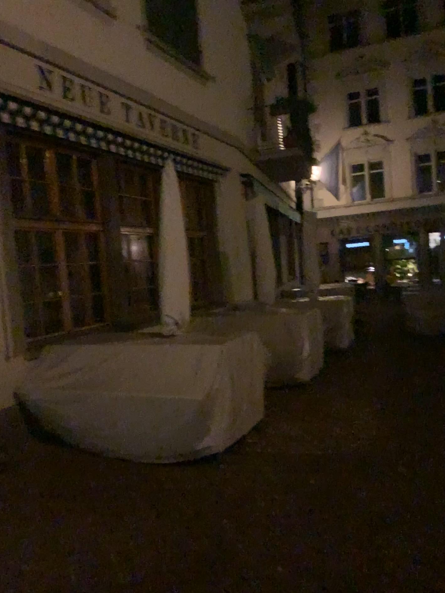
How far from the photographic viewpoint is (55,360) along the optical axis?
4332 mm

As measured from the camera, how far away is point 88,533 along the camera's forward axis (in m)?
2.88

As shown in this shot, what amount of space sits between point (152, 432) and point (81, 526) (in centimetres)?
89

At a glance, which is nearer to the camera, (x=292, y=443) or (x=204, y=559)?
(x=204, y=559)

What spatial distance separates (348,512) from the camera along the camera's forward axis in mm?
3108

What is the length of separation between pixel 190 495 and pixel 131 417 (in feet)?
2.48

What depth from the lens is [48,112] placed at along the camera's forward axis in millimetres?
4563

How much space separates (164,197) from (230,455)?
2.17m

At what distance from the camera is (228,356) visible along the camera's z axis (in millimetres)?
4014

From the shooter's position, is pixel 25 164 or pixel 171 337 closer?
pixel 171 337

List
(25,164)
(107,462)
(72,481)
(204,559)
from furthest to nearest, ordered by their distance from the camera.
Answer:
1. (25,164)
2. (107,462)
3. (72,481)
4. (204,559)

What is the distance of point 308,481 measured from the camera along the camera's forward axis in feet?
11.6

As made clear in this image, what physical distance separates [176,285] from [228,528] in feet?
6.89

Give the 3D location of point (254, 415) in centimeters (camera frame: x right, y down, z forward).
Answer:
(29, 108, 457)

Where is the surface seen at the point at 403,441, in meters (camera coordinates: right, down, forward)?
(1.52, 1.22, 4.25)

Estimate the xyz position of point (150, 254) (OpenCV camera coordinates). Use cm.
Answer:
(-62, -36, 429)

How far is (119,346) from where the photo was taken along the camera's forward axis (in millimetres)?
4278

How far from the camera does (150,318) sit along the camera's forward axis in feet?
15.9

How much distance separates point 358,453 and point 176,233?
7.66ft

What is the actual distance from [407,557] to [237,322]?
8.52ft

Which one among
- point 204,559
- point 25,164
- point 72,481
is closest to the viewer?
point 204,559

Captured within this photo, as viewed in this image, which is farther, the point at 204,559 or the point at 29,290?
the point at 29,290

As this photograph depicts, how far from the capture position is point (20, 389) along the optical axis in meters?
4.29
